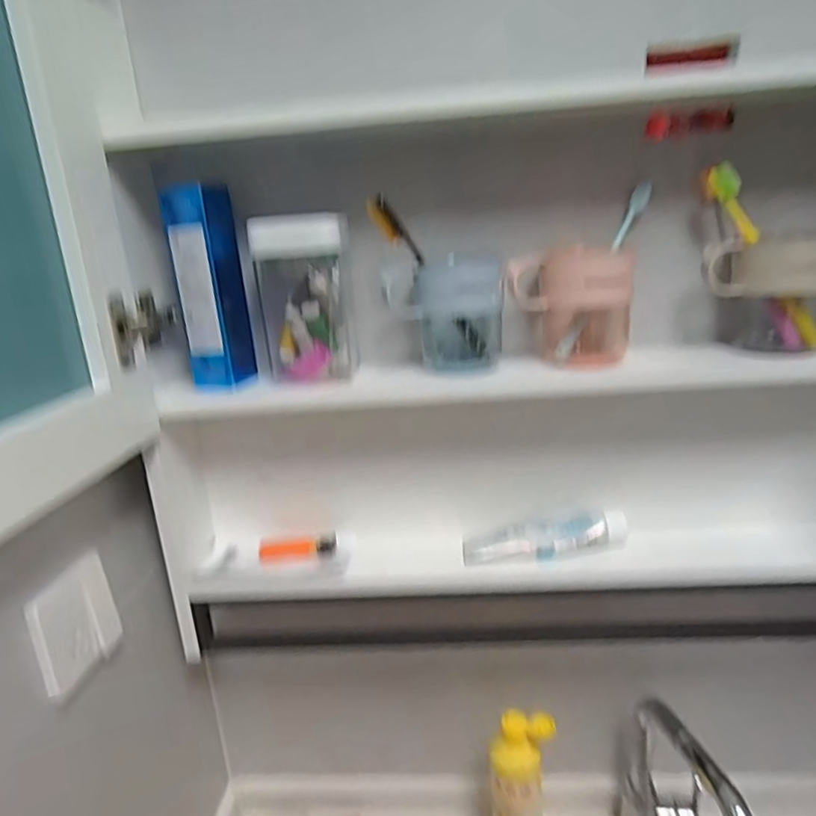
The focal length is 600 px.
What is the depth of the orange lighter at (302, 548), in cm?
64.5
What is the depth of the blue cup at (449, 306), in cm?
59.0
